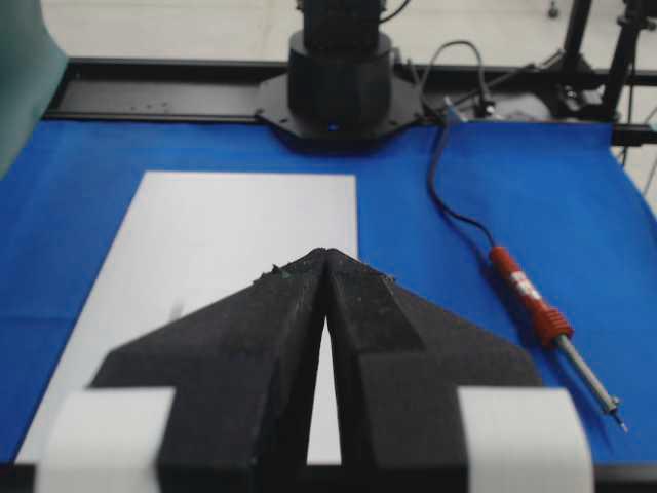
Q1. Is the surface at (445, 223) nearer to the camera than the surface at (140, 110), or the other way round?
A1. The surface at (445, 223).

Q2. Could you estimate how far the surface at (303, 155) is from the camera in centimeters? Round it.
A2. 74 cm.

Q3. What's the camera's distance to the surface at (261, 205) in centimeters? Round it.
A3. 65 cm.

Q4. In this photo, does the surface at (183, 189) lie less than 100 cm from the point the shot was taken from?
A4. Yep.

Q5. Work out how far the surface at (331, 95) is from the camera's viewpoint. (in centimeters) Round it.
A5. 74 cm.

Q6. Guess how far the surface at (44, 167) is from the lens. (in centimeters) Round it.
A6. 71 cm.

